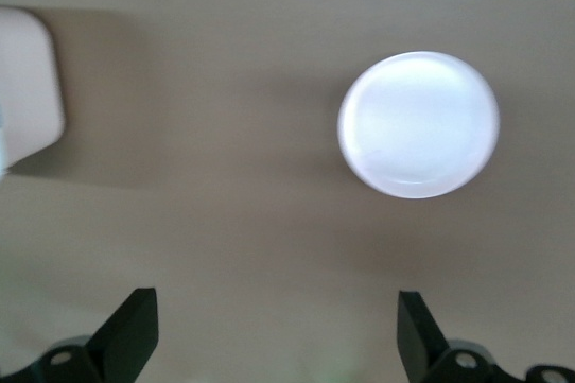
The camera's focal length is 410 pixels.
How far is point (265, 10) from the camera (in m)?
0.509
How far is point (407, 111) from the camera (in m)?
0.509
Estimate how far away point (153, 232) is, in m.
0.642
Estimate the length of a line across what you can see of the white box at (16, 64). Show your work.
True span ≈ 20.4 cm
Edge pixels: (16, 7), (16, 162)
Span in the image = 162 - 7 = 155 px
